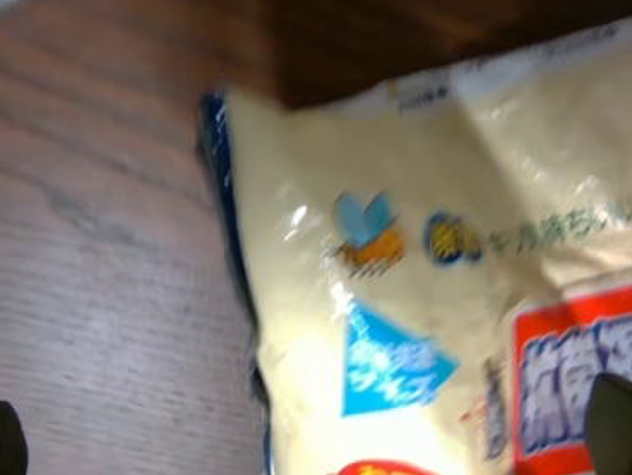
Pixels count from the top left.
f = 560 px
> Depth of the surface at column 2, row 47 from the viewer?
14.6 centimetres
> Depth of the surface at column 391, row 79 from the viewer?
16.3 centimetres
> Which one is more in the foreground, the surface at column 321, row 259 or the surface at column 143, row 278?
the surface at column 321, row 259
> Is the surface at column 297, row 69 at a shallower depth than the surface at column 357, row 465? Yes or no?
no
> Give me the depth of the surface at column 156, row 234.
16.8 centimetres
> What is the Euclidean distance between the surface at column 297, row 69 and the surface at column 391, row 79?
2.8 centimetres
> What distance separates the surface at column 321, row 259 from the surface at column 156, row 234?
6.4 centimetres
